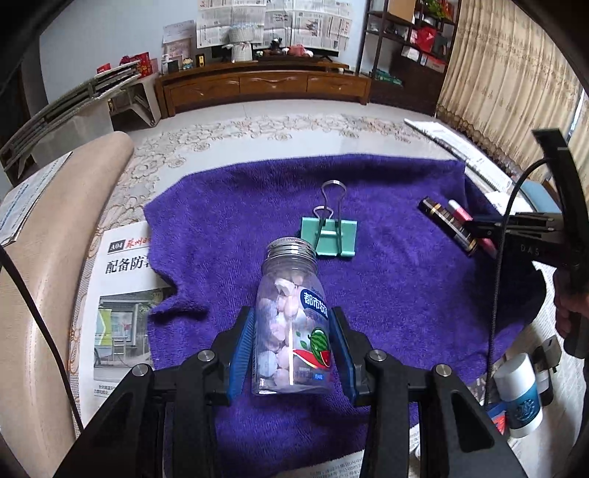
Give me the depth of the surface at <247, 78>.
approximately 135.0 cm
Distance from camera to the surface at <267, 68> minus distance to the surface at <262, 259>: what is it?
approximately 117.5 cm
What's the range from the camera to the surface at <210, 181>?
approximately 17.3 cm
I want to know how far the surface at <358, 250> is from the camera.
approximately 17.3 cm
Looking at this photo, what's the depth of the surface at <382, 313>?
approximately 14.4 cm
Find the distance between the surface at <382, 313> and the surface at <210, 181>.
approximately 16.8 cm
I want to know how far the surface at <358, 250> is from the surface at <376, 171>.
approximately 9.8 cm
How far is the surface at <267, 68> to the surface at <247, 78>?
approximately 18.5 cm
